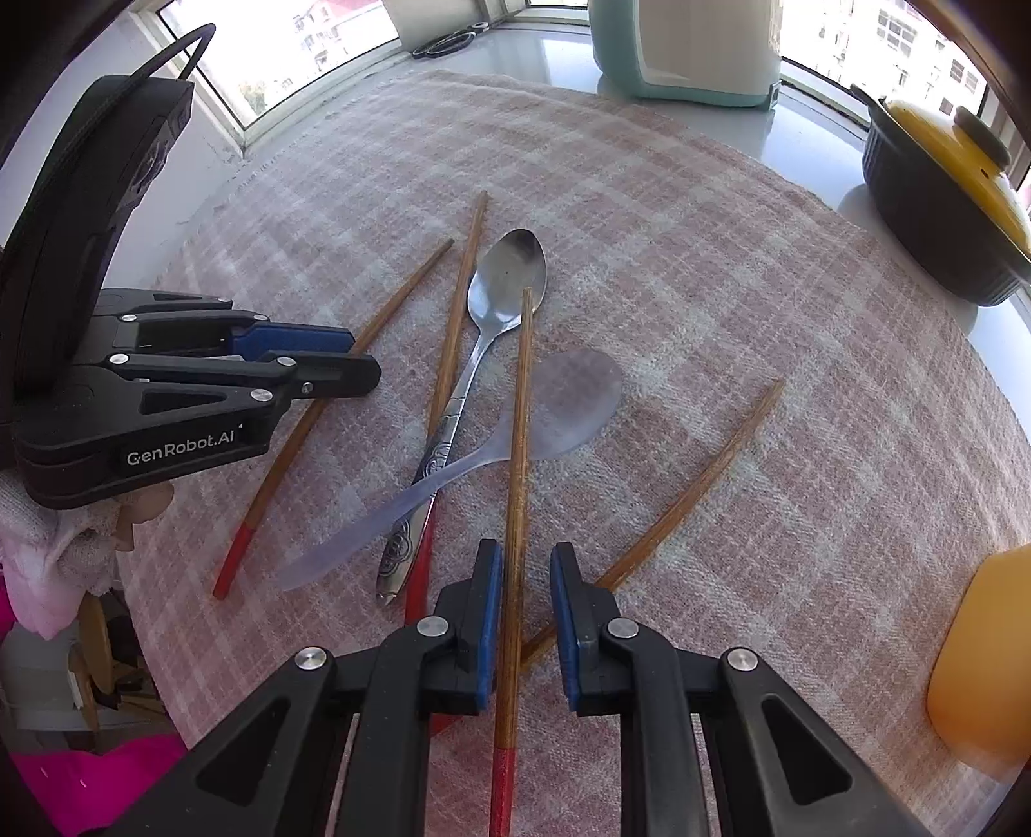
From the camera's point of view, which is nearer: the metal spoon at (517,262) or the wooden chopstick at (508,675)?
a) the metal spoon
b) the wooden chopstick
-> b)
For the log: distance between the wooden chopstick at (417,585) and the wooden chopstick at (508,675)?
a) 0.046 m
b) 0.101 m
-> a)
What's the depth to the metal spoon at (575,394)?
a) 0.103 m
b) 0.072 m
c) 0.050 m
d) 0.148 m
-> d)
